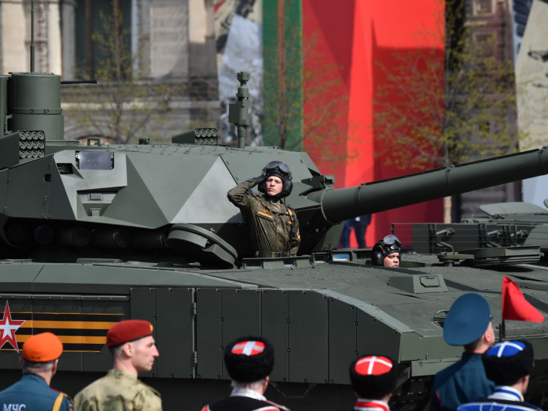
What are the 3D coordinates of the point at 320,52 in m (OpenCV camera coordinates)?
(1.32, -4.38, 62.37)

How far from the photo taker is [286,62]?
2421 inches

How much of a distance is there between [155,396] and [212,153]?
39.2ft

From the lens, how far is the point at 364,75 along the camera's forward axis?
63.4 m

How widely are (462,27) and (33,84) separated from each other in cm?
3825

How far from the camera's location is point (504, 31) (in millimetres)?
62712

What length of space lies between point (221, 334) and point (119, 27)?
44.8 m

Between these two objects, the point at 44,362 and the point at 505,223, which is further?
the point at 505,223

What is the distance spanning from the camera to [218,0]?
6385 cm

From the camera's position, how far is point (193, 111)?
6464cm

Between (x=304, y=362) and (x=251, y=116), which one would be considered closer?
(x=304, y=362)

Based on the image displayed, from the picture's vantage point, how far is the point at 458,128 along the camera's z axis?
204 feet

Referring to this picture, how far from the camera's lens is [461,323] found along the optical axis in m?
13.8

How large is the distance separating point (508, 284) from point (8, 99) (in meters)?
11.1

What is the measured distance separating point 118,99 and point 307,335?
140 ft

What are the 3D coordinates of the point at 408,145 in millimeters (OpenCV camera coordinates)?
(3955, -1773, 64353)

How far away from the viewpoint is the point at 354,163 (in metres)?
64.0

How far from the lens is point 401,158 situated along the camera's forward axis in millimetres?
64354

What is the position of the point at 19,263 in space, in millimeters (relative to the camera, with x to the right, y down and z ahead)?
(-2661, 605, 22860)

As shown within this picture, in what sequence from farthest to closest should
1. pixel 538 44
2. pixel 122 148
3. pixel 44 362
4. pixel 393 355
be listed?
pixel 538 44 → pixel 122 148 → pixel 393 355 → pixel 44 362

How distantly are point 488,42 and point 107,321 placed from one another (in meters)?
41.3

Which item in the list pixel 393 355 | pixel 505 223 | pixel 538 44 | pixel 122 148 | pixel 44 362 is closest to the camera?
pixel 44 362

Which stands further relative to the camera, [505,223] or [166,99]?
[166,99]
